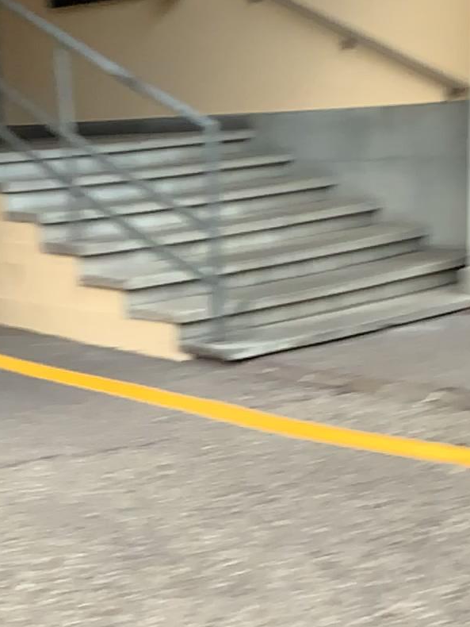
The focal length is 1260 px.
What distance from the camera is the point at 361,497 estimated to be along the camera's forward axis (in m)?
4.05

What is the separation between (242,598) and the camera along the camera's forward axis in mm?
3301

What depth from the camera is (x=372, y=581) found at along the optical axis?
3415 mm

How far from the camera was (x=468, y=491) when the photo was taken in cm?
408
